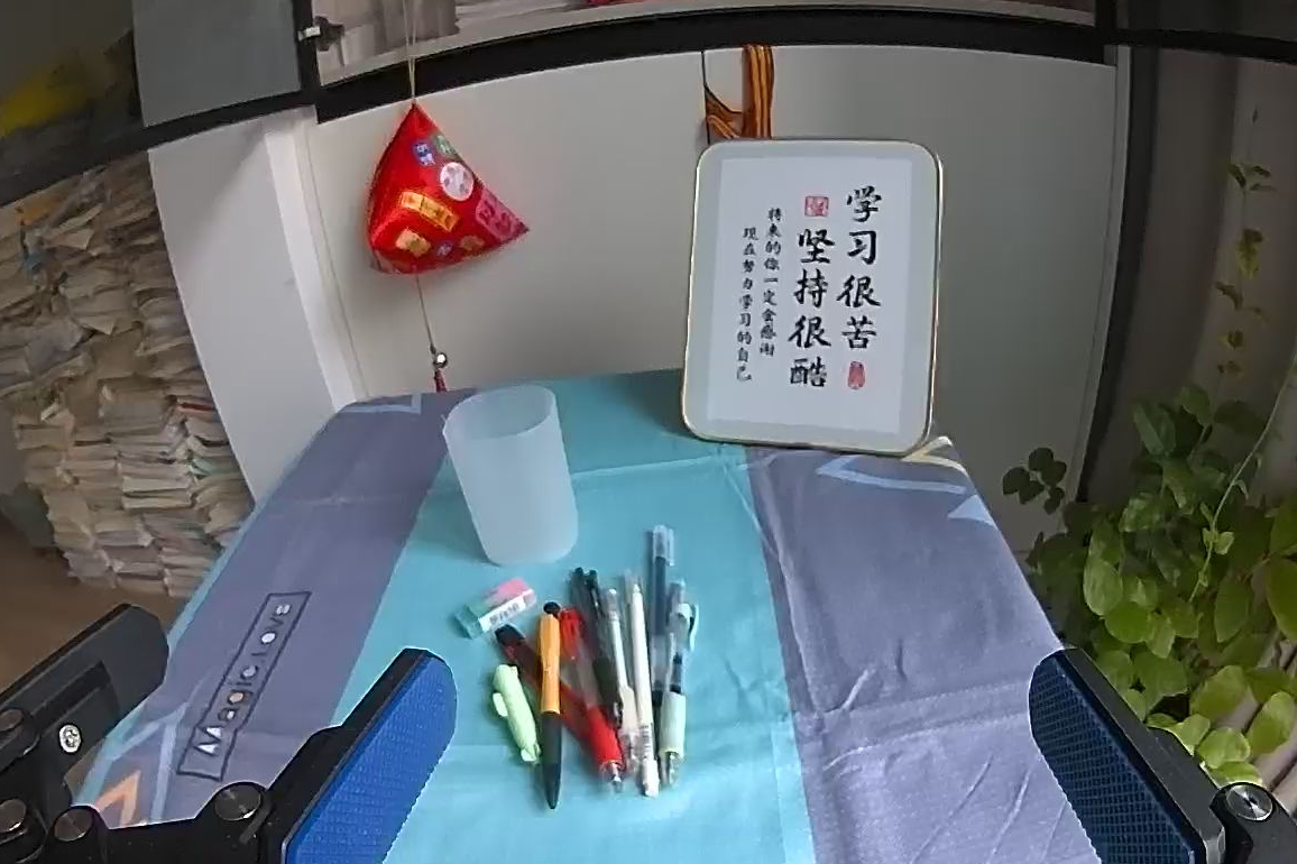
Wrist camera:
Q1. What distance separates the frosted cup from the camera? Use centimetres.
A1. 38.8 centimeters

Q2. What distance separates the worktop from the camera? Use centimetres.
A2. 31.6 centimeters

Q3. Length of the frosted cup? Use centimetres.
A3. 11.7 centimeters

